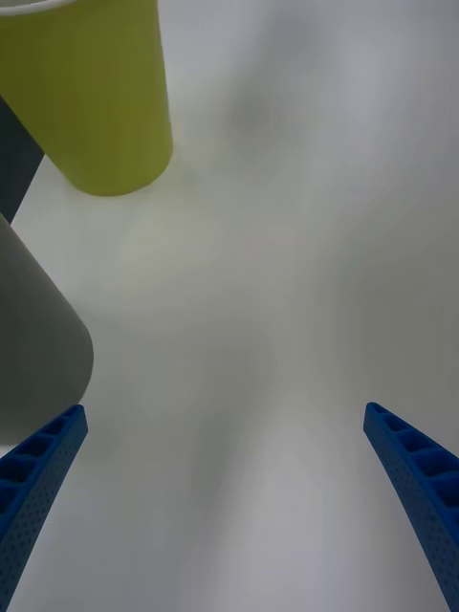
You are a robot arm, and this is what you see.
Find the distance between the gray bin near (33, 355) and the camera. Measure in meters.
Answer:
0.276 m
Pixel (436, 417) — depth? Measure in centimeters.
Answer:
36.0 cm
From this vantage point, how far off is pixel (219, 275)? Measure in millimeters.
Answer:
432 mm
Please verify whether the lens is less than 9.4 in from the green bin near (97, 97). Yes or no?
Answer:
No
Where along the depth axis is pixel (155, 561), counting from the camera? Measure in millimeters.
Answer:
323 mm
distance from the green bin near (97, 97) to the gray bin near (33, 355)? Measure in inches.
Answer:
9.7 in
